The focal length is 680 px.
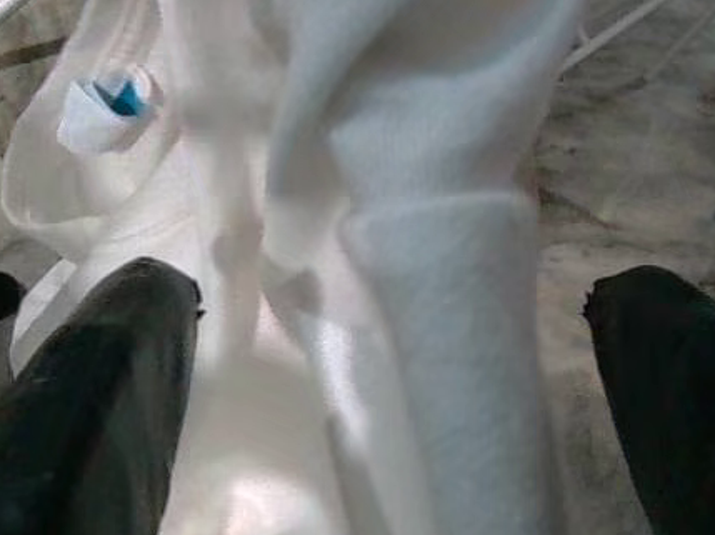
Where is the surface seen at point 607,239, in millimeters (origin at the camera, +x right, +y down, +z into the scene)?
(410, -46, 1108)

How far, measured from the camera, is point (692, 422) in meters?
0.074

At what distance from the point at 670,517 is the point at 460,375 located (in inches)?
1.14

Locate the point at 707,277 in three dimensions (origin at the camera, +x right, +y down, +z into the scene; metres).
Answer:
(0.597, 0.017, 1.151)

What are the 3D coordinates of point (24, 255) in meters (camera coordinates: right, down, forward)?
(-0.413, -0.014, 0.828)

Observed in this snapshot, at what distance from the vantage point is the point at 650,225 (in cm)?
115.3

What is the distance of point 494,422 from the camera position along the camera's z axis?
0.278 feet

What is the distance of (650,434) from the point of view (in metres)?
0.082

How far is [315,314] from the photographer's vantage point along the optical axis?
0.116 metres

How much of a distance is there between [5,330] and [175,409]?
0.814m

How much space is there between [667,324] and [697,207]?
4.159 ft

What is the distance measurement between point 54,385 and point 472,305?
0.048 m

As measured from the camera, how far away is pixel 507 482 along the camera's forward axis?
0.275 ft

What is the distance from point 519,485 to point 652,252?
1149 mm

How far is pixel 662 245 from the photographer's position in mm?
1144

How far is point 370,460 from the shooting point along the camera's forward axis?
10.0cm

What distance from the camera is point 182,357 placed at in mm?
88
